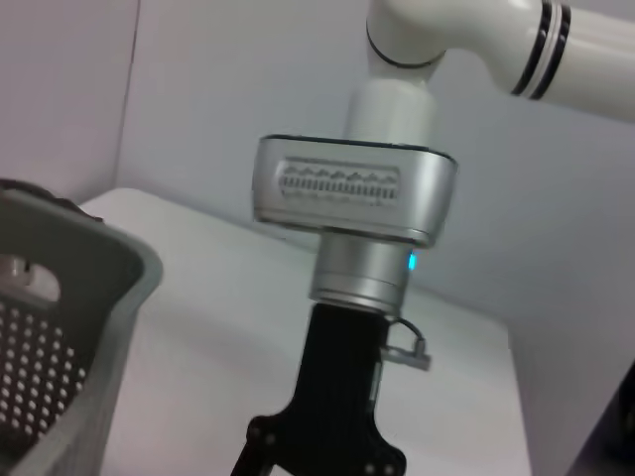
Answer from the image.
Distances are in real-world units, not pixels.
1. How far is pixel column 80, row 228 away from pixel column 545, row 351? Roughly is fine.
71 centimetres
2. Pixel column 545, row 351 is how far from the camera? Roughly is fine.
85 centimetres
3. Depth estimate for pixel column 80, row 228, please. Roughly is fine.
34 centimetres
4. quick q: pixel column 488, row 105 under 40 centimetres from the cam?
No
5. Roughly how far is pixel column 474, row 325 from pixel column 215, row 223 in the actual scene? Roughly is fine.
38 centimetres
